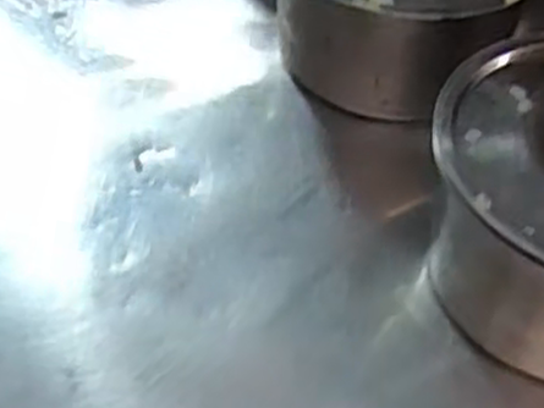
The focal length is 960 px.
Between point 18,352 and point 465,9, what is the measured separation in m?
0.33

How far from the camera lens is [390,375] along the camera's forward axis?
54.4 centimetres

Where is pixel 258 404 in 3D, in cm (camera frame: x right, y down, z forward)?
(-0.7, 11.0, 52.5)

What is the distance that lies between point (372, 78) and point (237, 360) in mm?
218

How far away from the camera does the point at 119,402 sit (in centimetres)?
51.9

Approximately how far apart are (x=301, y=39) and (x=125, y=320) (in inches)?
9.25

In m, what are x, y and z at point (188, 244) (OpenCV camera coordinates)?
(-0.051, 0.025, 0.590)

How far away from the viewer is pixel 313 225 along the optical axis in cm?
60.2

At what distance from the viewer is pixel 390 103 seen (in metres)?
0.66

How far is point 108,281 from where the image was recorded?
1.886 ft

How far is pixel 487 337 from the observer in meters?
0.55

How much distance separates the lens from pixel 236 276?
0.57 m

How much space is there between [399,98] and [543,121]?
0.459 ft

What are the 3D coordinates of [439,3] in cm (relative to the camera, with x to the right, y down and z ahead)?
(10.4, -12.5, 58.9)

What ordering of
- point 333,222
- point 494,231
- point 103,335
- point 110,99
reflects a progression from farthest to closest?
point 110,99, point 333,222, point 103,335, point 494,231

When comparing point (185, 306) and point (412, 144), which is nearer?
point (185, 306)

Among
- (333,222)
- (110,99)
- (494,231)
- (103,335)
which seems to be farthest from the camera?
(110,99)

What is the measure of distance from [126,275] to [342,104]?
0.20 metres

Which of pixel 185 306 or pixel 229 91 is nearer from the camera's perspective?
pixel 185 306

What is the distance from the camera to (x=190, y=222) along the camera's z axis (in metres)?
0.61

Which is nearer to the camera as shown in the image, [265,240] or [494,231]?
[494,231]

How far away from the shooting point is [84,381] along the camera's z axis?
52.7cm

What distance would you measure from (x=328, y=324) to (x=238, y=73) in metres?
0.24
